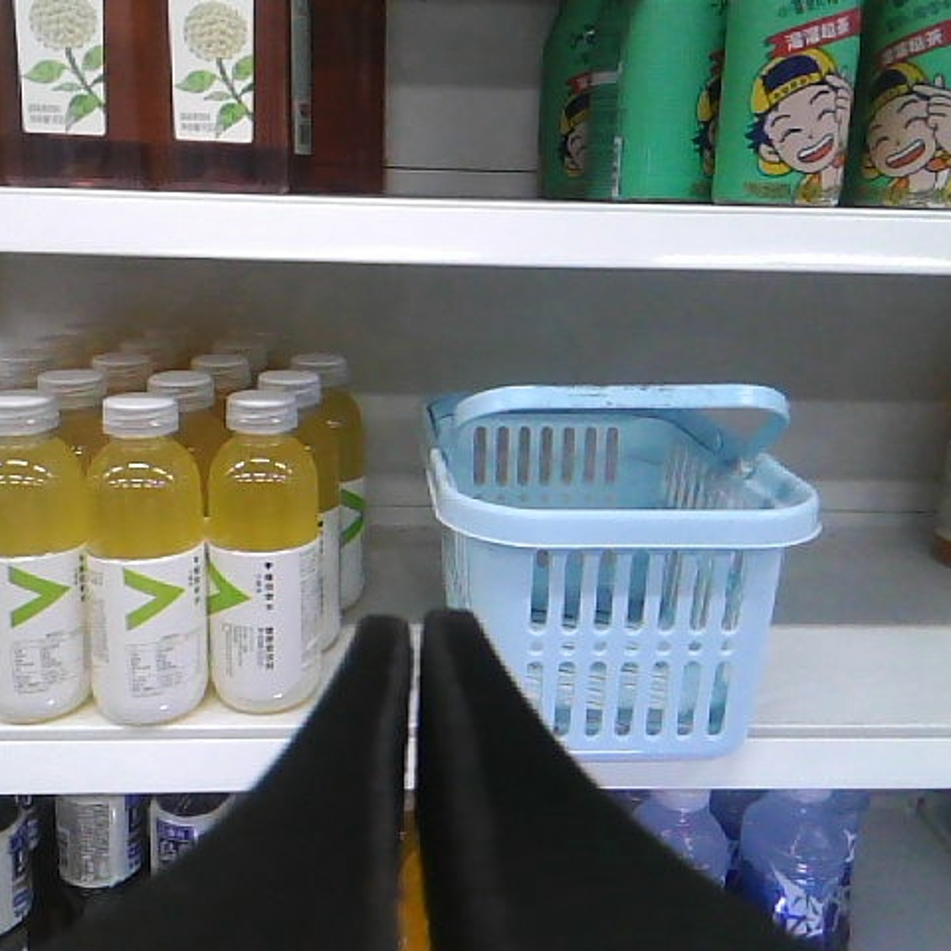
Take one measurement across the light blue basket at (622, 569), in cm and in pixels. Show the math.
Actual size ≈ 20.2 cm
Edge pixels: (621, 388), (624, 758)
Apparent size = √((624 − 621)² + (758 − 388)²) = 370 px
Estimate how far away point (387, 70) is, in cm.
78.6
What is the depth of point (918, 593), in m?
0.765
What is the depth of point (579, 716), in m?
0.519
